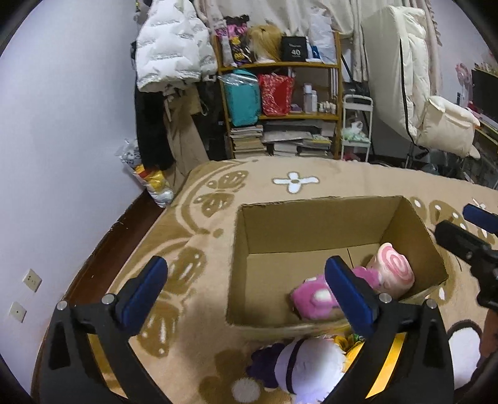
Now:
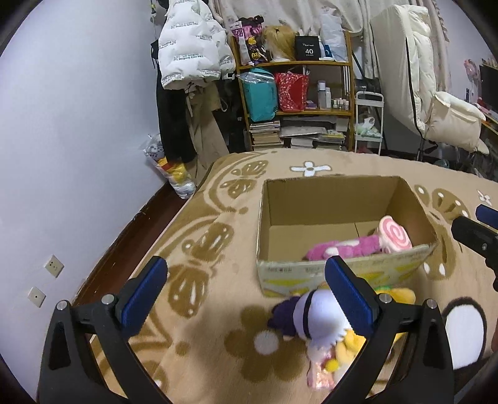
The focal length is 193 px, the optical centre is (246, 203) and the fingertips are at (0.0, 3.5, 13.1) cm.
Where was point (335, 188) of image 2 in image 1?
[326, 212]
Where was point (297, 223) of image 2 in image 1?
[280, 251]
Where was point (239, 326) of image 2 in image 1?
[214, 373]
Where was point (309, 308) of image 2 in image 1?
[295, 360]
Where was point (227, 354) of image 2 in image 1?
[203, 401]
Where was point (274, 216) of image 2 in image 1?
[252, 243]
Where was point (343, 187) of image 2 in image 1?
[335, 210]
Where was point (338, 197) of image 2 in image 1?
[329, 221]
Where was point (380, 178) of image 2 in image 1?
[379, 199]
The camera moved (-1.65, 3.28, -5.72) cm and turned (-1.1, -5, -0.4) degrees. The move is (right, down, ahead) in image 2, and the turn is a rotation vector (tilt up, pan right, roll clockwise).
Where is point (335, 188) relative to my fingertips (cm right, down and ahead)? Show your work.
Same point in image 1: (326, 212)
Lens distortion: too large to triangulate
Depth by eye ≈ 28.8 cm
Right of the camera ≈ 14.5 cm
Down from the camera ≈ -2.3 cm
Offset = (right, down, depth) - fingertips = (14.5, -2.3, 28.8) - (0.0, 3.5, 13.1) = (14.5, -5.8, 15.7) cm
Would closing now pinch that exact spot? no
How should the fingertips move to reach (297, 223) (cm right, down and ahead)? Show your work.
Same point in image 1: (280, 251)
Lens distortion: small
With the camera's turn undone = (280, 251) rotated by (1.1, 5, 0.4) degrees = (297, 248)
Disparity in y = 248 - 223 = 25 px
Pixels from centre = 248 - 203 = 45 px
Depth = (focal length · move down - pixels from centre · move ahead) / disparity = (193 · 3.28 - 45 · (-5.72)) / 25 = (633.04 - (-257.4)) / 25 = 890.44 / 25 = 35.6 cm
Right of the camera ≈ 9.8 cm
Down from the camera ≈ 3.9 cm
Offset = (right, down, depth) - fingertips = (9.8, 3.9, 35.6) - (0.0, 3.5, 13.1) = (9.8, 0.4, 22.5) cm
Would closing now pinch that exact spot? no
